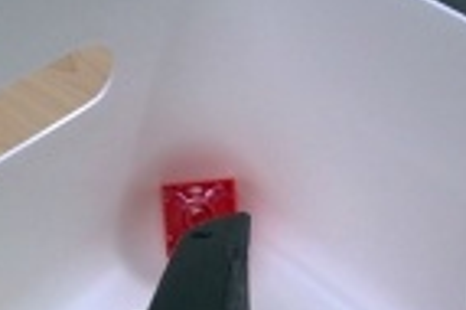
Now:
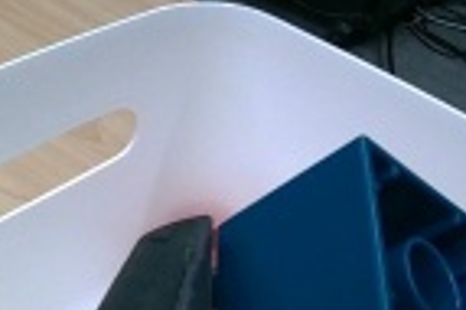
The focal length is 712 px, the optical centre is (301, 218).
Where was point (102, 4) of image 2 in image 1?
out of view
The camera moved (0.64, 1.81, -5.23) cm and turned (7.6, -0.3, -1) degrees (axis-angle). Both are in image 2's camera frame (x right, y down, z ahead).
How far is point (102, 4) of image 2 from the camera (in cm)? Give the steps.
Same point in image 1: out of view, so can't triangulate
Depth by eye ≈ 57.3 cm
